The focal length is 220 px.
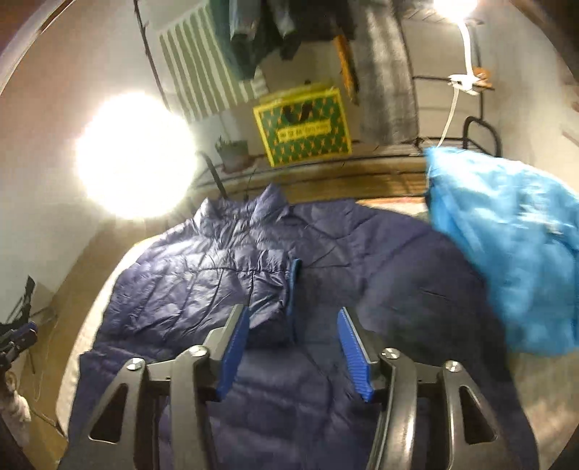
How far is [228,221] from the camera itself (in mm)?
442

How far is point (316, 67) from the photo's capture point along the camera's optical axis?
0.724 m

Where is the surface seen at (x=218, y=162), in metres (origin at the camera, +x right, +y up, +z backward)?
(-0.369, 0.438, -1.028)

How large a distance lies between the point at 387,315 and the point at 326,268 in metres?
0.125

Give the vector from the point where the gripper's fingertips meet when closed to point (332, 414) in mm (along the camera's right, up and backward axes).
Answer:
(35, -112, -30)

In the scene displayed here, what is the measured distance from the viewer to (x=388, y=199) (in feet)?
1.325

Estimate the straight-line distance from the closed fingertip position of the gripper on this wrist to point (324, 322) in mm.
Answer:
118

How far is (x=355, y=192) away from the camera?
3.314ft

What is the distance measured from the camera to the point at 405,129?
0.598 meters

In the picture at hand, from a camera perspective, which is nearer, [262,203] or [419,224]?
[419,224]

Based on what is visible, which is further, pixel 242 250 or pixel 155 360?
pixel 242 250

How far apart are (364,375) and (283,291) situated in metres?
0.210

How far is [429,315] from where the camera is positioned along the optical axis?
0.156 metres

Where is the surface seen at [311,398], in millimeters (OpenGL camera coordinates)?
(19, -140, -176)

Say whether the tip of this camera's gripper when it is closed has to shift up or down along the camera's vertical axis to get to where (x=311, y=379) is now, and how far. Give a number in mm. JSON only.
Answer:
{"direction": "down", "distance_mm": 90}

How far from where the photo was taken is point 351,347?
90 mm

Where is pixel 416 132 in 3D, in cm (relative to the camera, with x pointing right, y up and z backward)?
(45.3, 42.5, -63.6)

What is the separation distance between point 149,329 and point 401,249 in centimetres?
35.9

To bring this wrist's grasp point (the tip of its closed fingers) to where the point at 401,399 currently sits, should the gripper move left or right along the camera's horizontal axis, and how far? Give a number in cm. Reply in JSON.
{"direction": "right", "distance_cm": 3.2}

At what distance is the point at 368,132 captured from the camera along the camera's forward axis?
60.9 cm

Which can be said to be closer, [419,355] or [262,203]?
[419,355]

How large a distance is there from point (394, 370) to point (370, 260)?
0.694 ft

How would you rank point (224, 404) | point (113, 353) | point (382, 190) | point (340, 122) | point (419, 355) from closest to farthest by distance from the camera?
point (419, 355) → point (224, 404) → point (113, 353) → point (340, 122) → point (382, 190)

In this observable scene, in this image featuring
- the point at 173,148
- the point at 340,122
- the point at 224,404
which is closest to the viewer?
the point at 224,404

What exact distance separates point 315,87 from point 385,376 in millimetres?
946

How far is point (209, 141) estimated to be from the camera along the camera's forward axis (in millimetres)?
967

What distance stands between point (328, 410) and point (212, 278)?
0.248 meters
